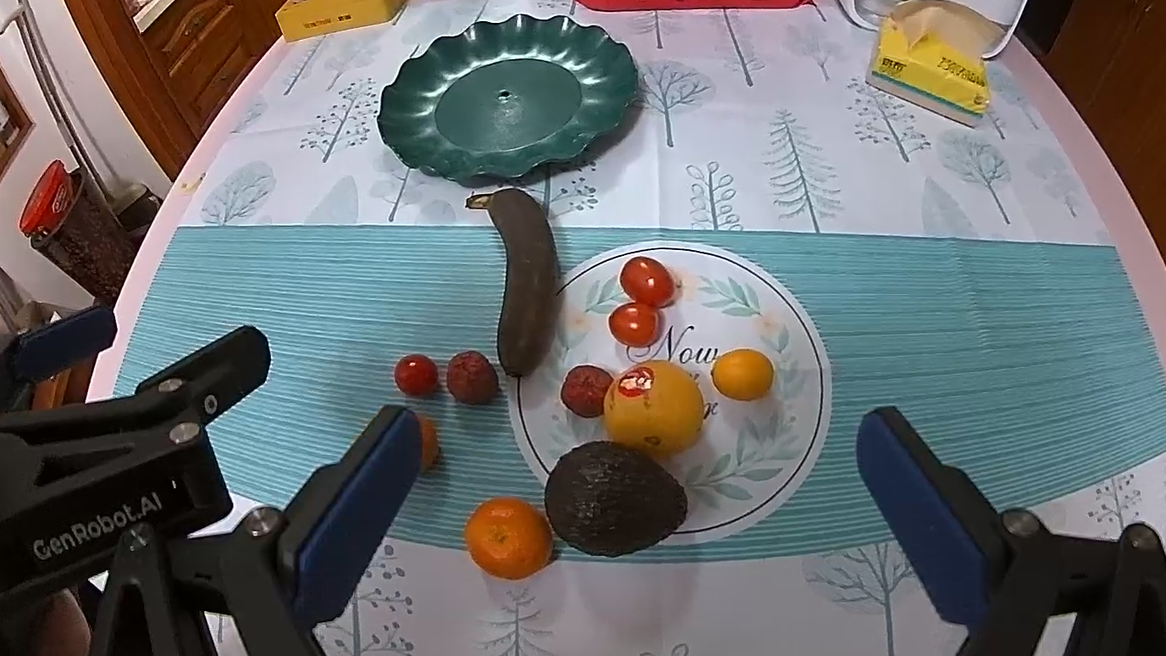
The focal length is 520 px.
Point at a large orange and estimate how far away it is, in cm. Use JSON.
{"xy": [653, 409], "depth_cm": 25.4}
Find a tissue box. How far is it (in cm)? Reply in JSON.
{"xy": [931, 70], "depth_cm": 44.8}
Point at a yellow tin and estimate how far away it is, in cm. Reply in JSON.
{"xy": [344, 1], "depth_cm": 53.2}
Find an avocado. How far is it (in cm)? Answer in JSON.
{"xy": [615, 498], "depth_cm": 22.5}
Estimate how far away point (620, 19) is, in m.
0.55
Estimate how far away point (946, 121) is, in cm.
47.3
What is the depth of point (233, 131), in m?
0.45
